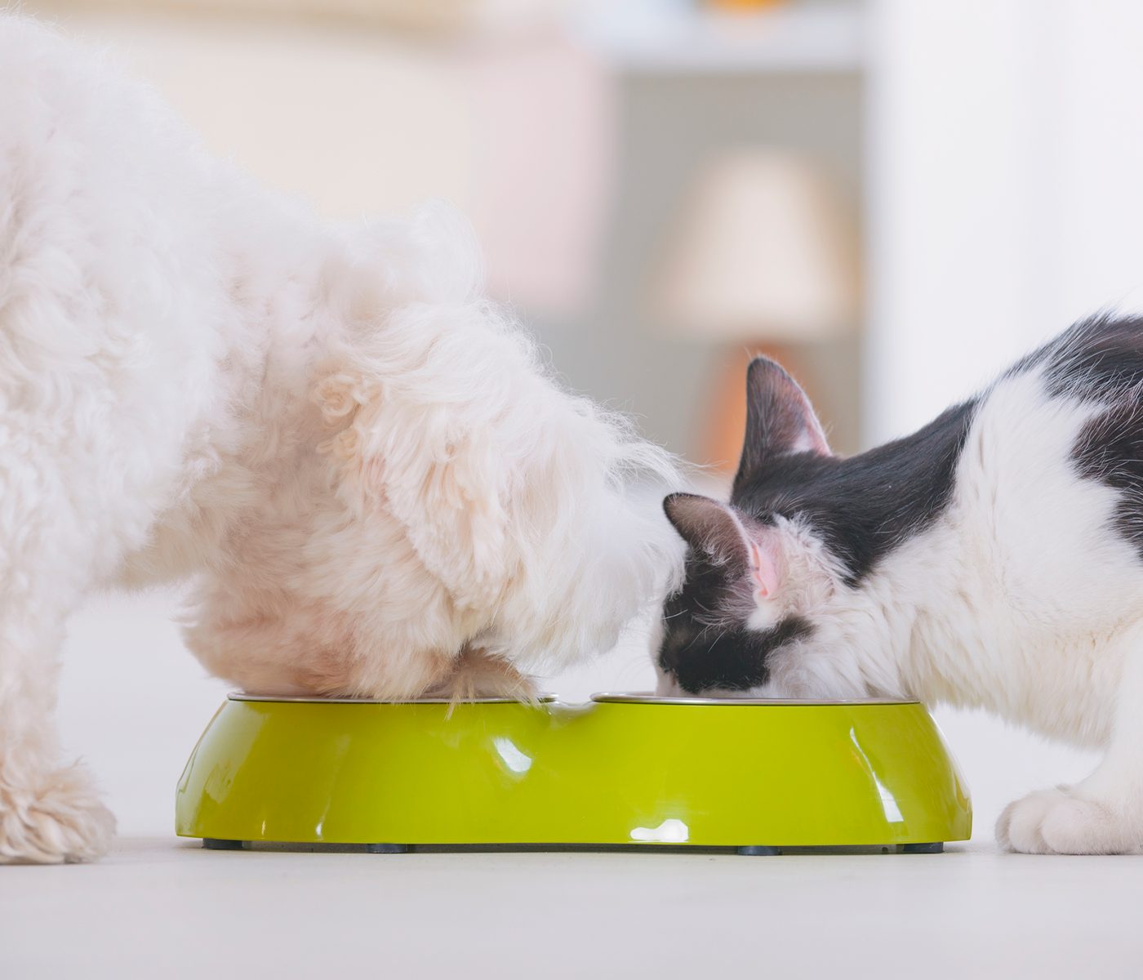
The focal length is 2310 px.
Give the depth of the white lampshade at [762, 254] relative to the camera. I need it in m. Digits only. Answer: 2.475
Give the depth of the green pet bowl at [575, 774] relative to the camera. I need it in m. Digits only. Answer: 0.949
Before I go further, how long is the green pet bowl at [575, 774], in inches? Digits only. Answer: 12.5
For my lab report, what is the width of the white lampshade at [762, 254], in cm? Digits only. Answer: 22.4
